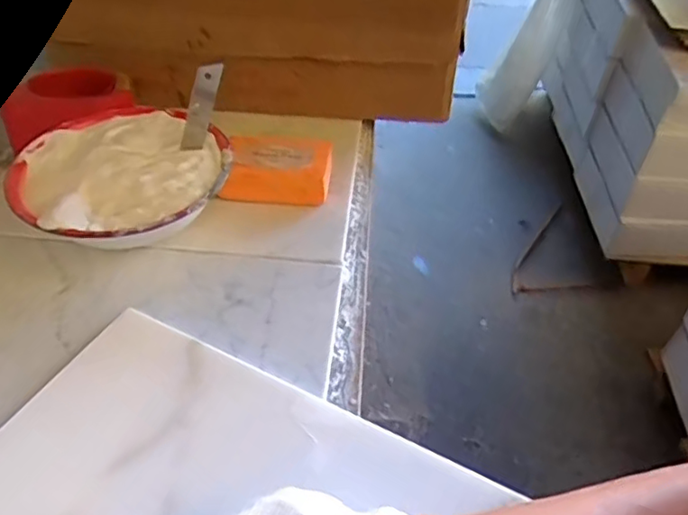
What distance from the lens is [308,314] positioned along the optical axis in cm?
44.8

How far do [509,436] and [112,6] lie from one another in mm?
961

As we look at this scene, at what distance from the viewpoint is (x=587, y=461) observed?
3.486 feet

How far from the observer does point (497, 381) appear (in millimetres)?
1310

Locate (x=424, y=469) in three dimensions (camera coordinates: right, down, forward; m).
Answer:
(0.046, 0.122, 0.352)

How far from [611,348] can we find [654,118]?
50.8 cm

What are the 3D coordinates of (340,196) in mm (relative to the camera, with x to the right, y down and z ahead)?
(-3, -54, 547)

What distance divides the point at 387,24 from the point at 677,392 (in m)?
0.91

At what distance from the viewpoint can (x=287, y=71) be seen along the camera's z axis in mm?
612

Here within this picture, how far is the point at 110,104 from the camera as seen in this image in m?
0.56

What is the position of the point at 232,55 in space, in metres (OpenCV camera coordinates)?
(-0.111, -0.200, 0.607)

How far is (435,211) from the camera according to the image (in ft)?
5.55

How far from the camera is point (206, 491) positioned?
34.2 centimetres

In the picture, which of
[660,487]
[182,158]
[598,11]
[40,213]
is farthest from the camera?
[598,11]

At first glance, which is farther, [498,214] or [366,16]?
[498,214]

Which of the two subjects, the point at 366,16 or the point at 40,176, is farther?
the point at 366,16

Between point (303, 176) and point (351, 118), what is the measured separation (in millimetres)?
143

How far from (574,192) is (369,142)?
122.4cm

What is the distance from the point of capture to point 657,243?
138.5 cm

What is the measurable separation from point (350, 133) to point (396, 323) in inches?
33.95

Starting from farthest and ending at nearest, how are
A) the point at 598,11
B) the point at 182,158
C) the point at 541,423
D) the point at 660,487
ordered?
the point at 598,11, the point at 541,423, the point at 182,158, the point at 660,487

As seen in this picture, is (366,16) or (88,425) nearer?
(88,425)

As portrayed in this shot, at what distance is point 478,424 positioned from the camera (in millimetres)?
1185
